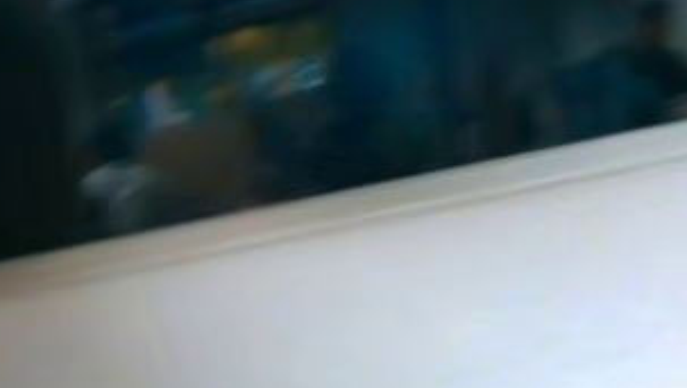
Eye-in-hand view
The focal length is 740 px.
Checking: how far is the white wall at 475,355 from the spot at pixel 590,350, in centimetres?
about 10.4 centimetres
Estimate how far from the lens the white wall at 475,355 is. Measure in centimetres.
about 67.3 centimetres
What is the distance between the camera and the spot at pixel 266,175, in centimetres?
about 70.6 centimetres
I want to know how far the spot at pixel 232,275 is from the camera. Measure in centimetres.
about 67.2 centimetres
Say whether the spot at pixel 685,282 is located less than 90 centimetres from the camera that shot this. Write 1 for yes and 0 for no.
1
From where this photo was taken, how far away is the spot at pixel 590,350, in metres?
about 0.673 metres
